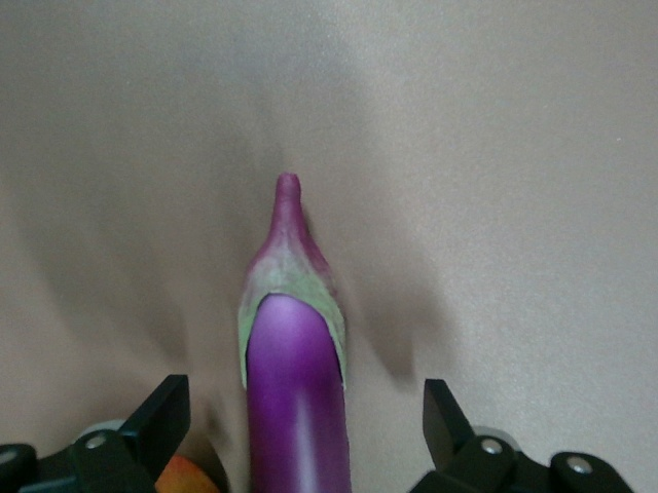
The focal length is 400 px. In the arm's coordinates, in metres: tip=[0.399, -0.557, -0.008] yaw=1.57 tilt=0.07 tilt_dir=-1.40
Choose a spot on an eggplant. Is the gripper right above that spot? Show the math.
Eggplant: pixel (293, 370)
Spot straight below the gripper: (307, 401)
Error right in the picture ~ 0.002 m
Error up in the picture ~ 0.029 m
Picture right, in the arm's axes = (cos(yaw), sin(yaw)) = (cos(1.57), sin(1.57)) = (0.001, 1.000)
Picture up, in the arm's axes = (-sin(yaw), cos(yaw)) = (-1.000, 0.001)
Move = error right * picture right + error up * picture up = 0.002 * (0.001, 1.000) + 0.029 * (-1.000, 0.001) = (-0.029, 0.002) m
Target = tip + move = (0.399, -0.557) + (-0.029, 0.002) = (0.370, -0.555) m
Length of the move = sqrt((-0.029)**2 + 0.002**2) = 0.029 m
Lined up (within 0.02 m)? 0.029 >= 0.02, so no
